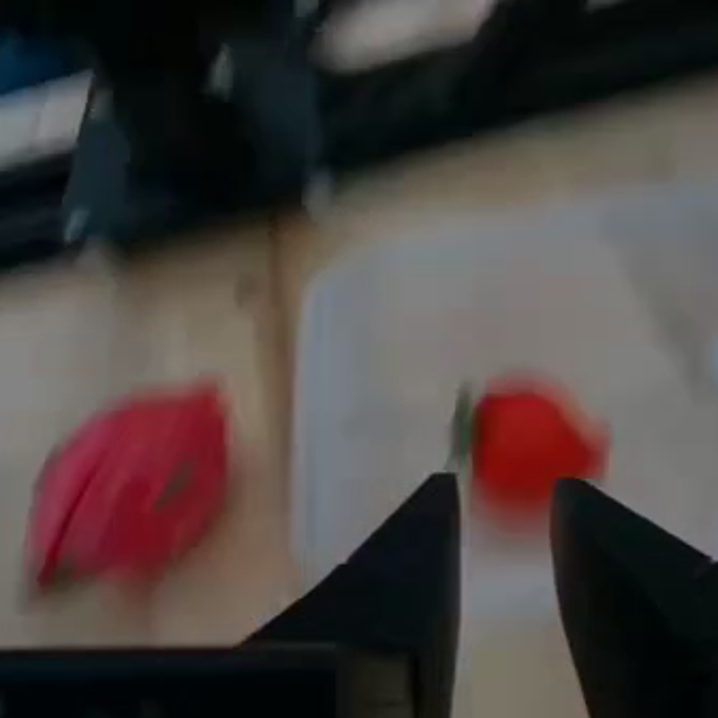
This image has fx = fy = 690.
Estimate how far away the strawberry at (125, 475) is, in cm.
20.9
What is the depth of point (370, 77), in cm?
34.7
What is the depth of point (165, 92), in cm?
29.2
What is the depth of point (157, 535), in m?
0.206
